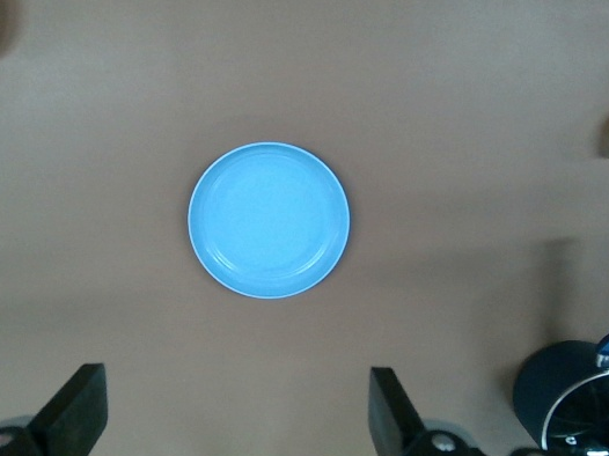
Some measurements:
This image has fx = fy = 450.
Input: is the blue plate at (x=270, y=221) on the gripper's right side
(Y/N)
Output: Y
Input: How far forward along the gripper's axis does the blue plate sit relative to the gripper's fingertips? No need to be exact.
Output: ~41 cm
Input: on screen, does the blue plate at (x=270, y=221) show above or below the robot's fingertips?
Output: above
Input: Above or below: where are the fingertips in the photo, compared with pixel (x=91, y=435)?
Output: above
